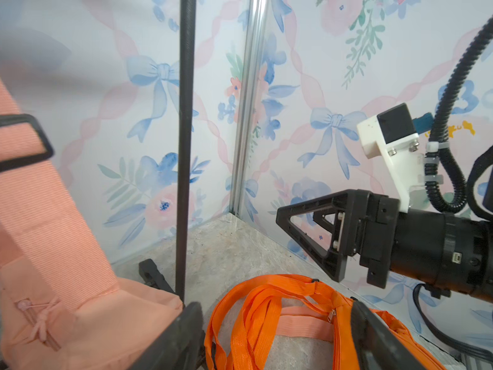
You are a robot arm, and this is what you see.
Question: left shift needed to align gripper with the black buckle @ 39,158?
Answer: Yes

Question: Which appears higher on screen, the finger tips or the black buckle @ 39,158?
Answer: The black buckle @ 39,158

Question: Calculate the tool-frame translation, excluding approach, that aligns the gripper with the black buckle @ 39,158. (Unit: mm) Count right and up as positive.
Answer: [-159, 43]

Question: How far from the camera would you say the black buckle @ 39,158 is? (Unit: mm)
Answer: 140

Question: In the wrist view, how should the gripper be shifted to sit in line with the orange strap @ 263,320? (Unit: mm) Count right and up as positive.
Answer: [-25, -293]

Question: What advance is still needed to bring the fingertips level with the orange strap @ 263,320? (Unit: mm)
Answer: 186

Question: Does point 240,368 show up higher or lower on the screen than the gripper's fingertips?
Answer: Lower

